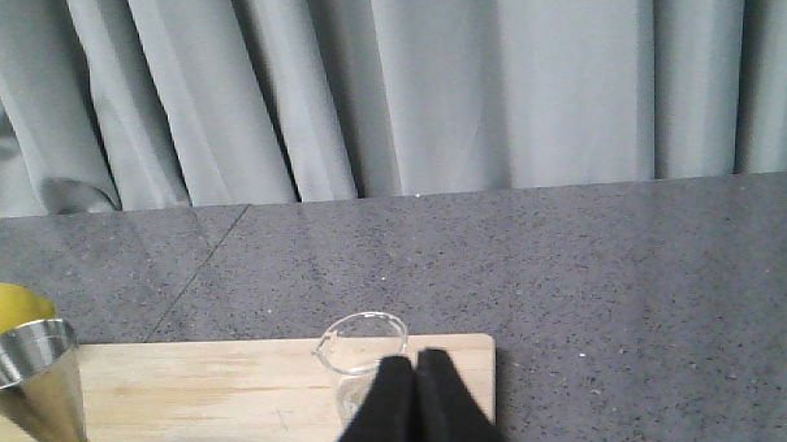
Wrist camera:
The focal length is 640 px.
From where the picture was taken, the jigger @ (40, 391) is about 27.3 centimeters away.
